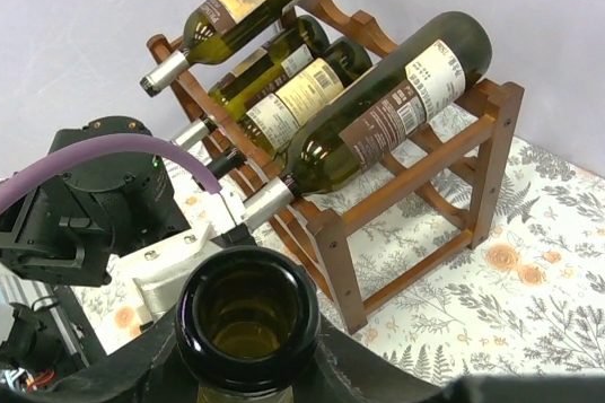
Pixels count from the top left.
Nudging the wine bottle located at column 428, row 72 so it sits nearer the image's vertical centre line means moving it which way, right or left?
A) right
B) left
B
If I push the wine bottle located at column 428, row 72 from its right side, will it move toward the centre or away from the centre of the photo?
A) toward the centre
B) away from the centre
A
